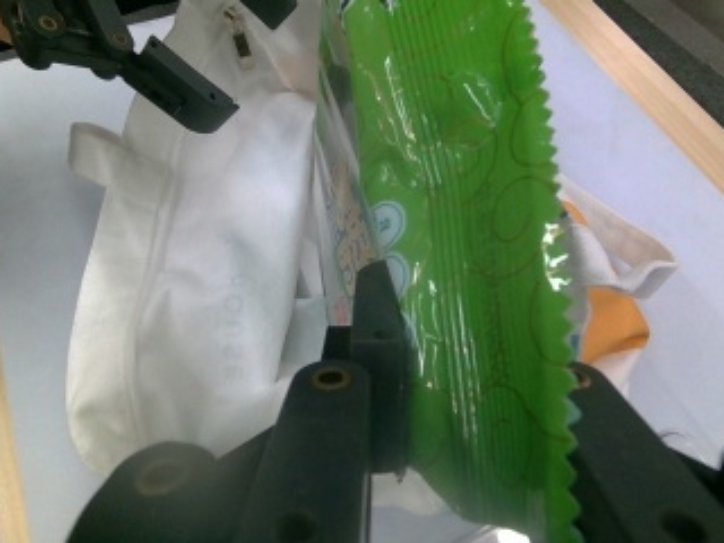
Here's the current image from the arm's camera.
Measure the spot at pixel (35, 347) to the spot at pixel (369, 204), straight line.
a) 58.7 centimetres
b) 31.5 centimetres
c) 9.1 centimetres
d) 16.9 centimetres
b
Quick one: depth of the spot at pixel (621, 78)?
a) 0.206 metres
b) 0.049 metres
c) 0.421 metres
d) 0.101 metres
c
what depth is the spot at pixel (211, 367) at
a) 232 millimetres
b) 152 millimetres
a
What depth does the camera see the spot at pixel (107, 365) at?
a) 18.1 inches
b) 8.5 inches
b
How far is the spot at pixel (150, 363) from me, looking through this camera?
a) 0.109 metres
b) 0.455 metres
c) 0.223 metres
c
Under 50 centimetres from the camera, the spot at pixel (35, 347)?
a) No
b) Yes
b
